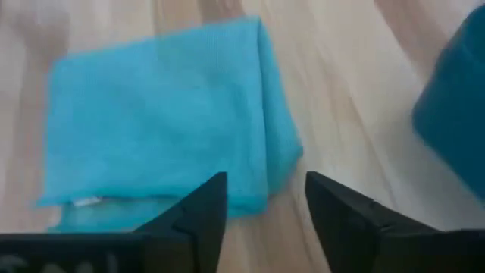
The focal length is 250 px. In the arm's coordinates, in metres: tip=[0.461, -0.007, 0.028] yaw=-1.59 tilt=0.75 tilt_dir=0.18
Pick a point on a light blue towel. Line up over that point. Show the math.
Light blue towel: at (169, 113)
Spot straight below the gripper: (273, 193)
Gap right in the picture ≈ -0.070 m
Gap up in the picture ≈ 0.057 m
Picture right, in the arm's axes = (cos(yaw), sin(yaw)) = (cos(-1.59), sin(-1.59)) = (-0.019, -1.000)
Picture up, in the arm's axes = (-sin(yaw), cos(yaw)) = (1.000, -0.019)
Move = gap right × picture right + gap up × picture up = -0.070 × (-0.019, -1.000) + 0.057 × (1.000, -0.019) = (0.058, 0.069) m
Target = tip + move = (0.461, -0.007) + (0.058, 0.069) = (0.519, 0.062) m
Distance to move = √(0.058² + 0.069²) = 0.090 m
Lined up before moving (within 0.02 m)? 0.090 ≥ 0.02, so no
